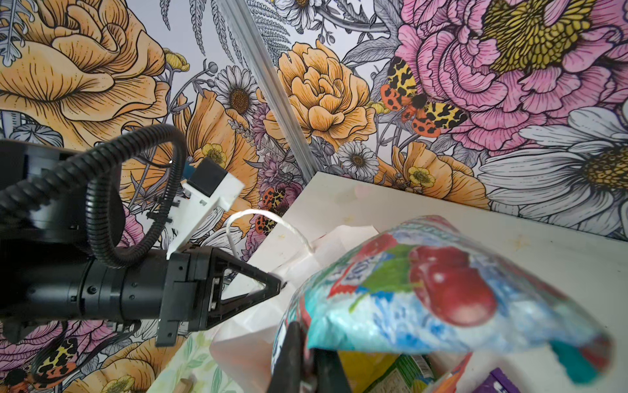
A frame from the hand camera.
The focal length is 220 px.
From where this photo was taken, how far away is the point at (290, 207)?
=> Judging by eye, the point at (290, 207) is 27.1 in from the camera.
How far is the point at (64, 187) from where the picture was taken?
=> The z-distance from the camera to the point at (64, 187) is 3.3 in.
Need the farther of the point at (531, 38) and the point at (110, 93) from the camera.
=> Between the point at (531, 38) and the point at (110, 93), the object deeper in the scene is the point at (110, 93).
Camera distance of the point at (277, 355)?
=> The depth of the point at (277, 355) is 3.7 in.
